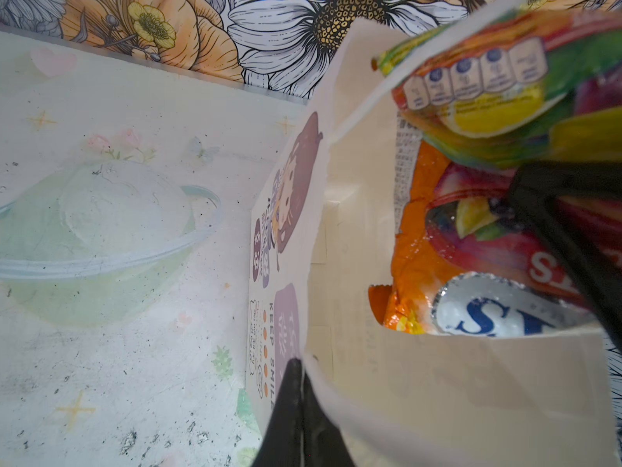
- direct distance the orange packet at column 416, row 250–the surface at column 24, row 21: 60 cm
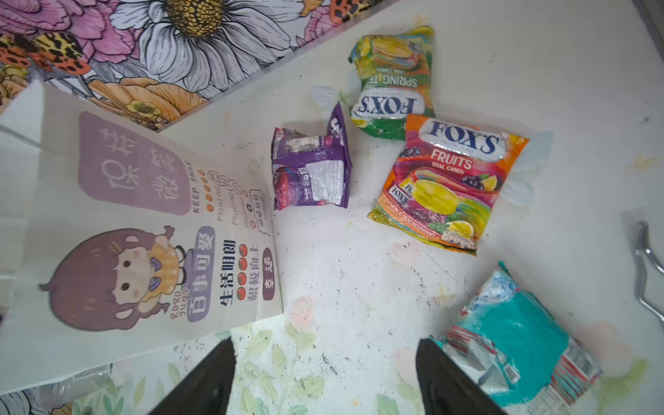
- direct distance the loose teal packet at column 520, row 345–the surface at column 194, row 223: 32 cm
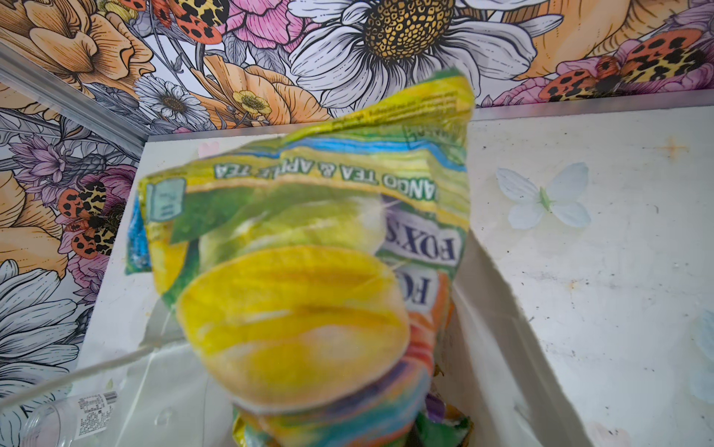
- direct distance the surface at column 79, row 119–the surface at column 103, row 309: 36 cm
